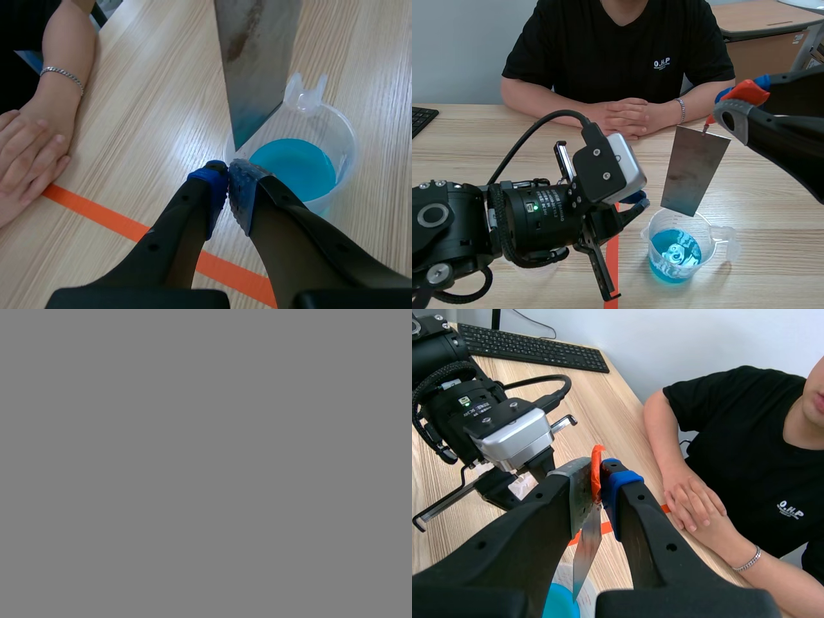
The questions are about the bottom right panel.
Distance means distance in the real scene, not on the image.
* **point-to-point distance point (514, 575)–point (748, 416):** 609 mm.
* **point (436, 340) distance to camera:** 202 mm.
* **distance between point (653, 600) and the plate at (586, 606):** 354 mm.
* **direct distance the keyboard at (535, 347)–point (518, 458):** 668 mm.
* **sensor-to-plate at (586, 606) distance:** 345 mm.
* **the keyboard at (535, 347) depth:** 715 mm.
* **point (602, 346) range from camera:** 891 mm.
